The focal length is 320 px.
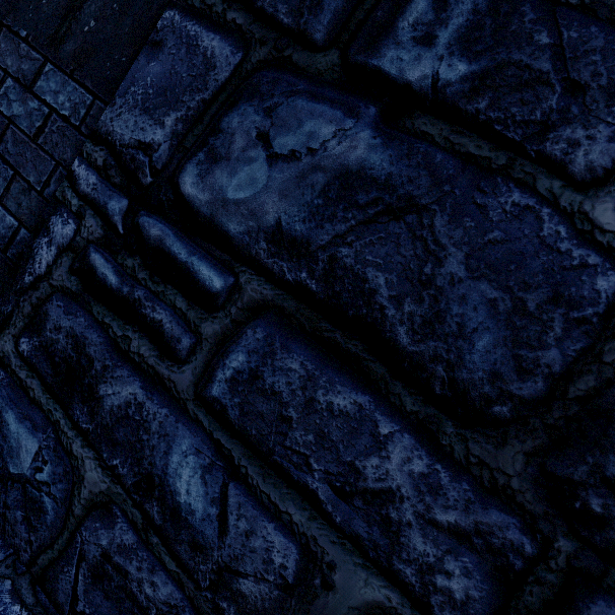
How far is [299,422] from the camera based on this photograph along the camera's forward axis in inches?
38.6

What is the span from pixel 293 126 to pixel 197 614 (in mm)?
1585

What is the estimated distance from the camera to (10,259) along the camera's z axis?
1.34 metres

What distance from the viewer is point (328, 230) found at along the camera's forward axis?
3.21 ft

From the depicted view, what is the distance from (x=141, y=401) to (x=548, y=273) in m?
1.29

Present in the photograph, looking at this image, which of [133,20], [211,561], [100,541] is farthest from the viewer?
[133,20]

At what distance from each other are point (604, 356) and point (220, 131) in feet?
4.16

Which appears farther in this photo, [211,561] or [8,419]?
[8,419]

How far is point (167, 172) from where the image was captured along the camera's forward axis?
1125 mm

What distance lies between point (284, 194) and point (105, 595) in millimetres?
1504

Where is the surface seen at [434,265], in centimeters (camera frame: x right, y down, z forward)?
(35, -12, 90)

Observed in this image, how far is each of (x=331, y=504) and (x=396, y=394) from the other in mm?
380

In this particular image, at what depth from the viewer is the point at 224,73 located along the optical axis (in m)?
1.08

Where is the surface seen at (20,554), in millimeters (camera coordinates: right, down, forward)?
(-1104, 952, 1246)

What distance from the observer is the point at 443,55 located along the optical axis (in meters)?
0.91

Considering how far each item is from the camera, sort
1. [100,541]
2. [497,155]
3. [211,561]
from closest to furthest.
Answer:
[497,155]
[211,561]
[100,541]

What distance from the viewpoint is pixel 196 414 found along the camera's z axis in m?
1.07

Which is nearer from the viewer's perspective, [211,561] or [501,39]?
[501,39]

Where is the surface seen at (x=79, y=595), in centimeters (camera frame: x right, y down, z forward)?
(-82, 103, 116)

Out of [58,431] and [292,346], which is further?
[58,431]

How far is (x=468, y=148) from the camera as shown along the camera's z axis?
890 mm

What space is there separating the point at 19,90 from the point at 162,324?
1.23 meters

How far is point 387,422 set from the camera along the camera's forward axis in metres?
0.92
